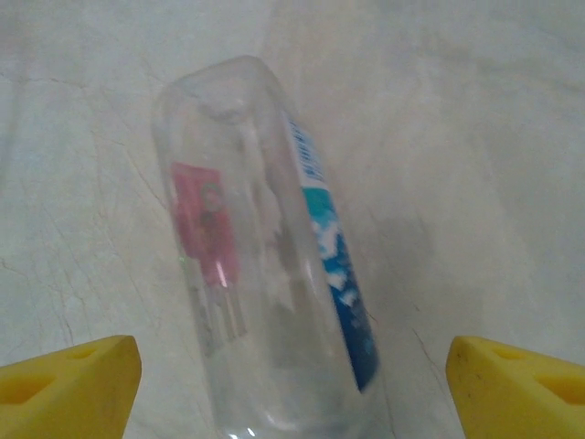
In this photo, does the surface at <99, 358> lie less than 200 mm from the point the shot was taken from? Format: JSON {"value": true}
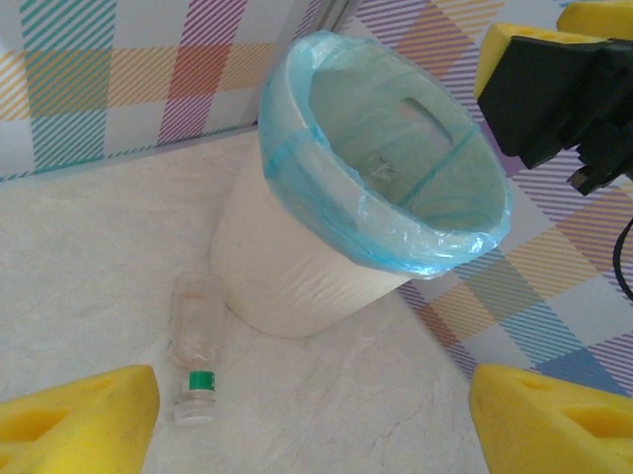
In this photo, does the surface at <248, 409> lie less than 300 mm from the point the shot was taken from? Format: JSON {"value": false}
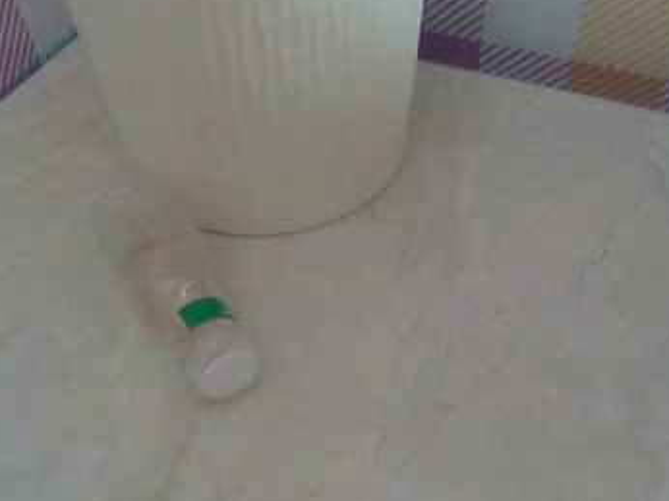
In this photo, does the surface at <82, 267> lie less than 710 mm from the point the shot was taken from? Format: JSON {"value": true}
